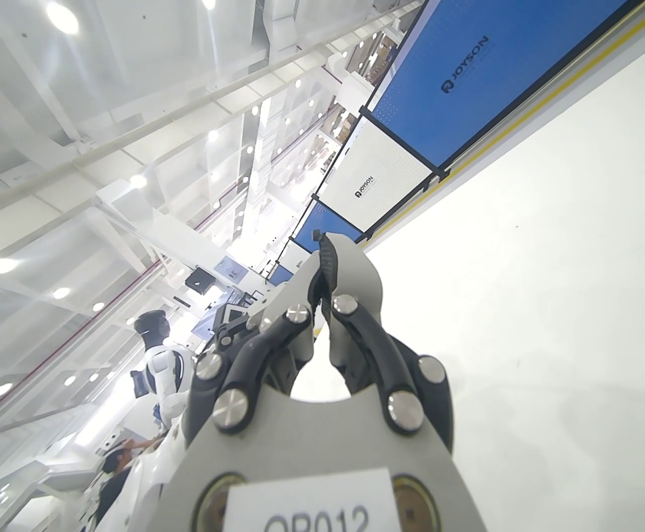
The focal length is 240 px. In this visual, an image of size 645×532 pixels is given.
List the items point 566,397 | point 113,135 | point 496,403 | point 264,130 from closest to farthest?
point 566,397
point 496,403
point 113,135
point 264,130

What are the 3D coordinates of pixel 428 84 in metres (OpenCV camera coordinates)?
(0.798, -1.349, 1.799)

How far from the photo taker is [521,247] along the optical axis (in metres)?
0.264

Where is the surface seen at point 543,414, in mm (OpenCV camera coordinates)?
(152, 114, 160)

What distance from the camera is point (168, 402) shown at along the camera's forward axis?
1.215m

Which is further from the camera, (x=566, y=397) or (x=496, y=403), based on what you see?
(x=496, y=403)

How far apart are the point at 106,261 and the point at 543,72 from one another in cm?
804.5

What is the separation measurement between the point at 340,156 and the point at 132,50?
16.219 ft

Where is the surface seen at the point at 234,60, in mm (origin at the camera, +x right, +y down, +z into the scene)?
(-2398, -5013, 5782)

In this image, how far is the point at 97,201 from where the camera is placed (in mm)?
3953

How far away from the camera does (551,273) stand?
0.217m

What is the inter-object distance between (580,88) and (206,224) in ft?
26.053

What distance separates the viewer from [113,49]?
3.924m

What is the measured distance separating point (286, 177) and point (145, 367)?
710.0 cm

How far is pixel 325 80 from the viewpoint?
24.966ft

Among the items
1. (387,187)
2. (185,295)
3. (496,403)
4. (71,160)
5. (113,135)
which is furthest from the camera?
(185,295)

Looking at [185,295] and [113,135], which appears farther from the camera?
[185,295]

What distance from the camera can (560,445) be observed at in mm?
143

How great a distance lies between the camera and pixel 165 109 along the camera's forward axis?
5192 millimetres

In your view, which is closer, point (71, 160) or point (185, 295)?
point (71, 160)

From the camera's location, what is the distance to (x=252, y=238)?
771.5 cm

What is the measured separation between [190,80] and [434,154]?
20.260 feet

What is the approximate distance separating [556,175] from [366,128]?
89.10 inches
